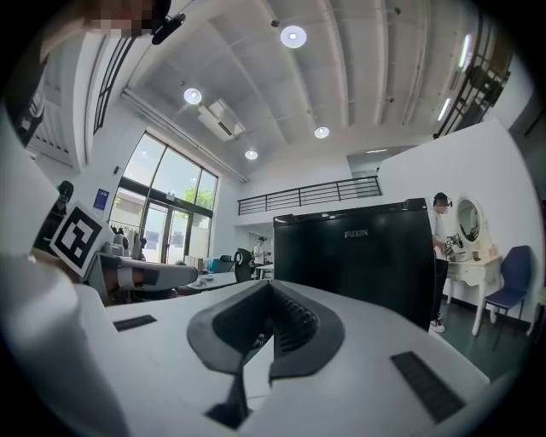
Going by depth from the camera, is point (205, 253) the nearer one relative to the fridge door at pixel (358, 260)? nope
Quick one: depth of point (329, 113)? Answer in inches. 152.3 in from the camera.
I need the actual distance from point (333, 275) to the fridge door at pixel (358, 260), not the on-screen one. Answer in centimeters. Around 6.5 cm, point to point.
